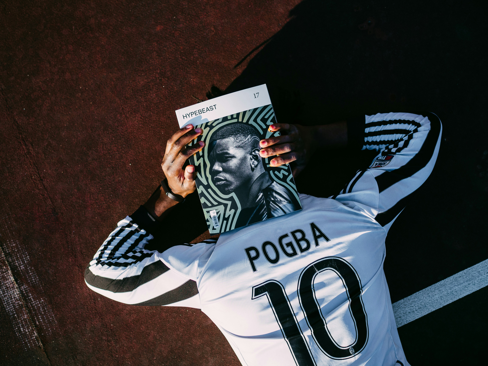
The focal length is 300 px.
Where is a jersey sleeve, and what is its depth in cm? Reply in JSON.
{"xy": [145, 268], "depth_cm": 66.7}
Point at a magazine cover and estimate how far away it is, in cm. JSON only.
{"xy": [238, 160], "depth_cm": 65.0}
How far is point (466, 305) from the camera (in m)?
0.850
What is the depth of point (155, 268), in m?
0.659
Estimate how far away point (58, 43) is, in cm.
84.9
